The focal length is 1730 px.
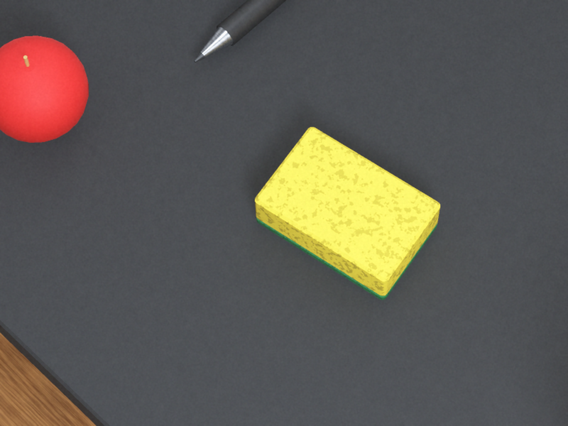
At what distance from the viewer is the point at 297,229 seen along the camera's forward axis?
3.610ft

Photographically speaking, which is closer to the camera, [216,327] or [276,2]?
[216,327]

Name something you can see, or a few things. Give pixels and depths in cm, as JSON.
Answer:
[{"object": "sponge", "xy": [346, 212], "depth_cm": 110.1}]

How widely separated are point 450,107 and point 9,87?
0.295 m

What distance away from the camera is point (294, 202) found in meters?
1.104

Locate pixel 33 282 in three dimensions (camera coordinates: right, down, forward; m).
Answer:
(-0.162, 0.045, 1.120)

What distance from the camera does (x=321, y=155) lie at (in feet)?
3.667

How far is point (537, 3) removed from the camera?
120.2cm

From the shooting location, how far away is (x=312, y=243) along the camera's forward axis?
110.4 cm

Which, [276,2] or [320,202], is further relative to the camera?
[276,2]

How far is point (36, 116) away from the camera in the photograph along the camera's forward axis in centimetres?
111.3

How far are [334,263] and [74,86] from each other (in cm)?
20.4

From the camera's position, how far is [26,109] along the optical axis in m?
1.111

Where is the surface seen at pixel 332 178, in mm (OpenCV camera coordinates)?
(31, -22, 1111)

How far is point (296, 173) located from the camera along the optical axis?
111.2 cm

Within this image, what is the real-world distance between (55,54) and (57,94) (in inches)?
1.10

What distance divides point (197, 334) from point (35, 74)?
19.7 centimetres
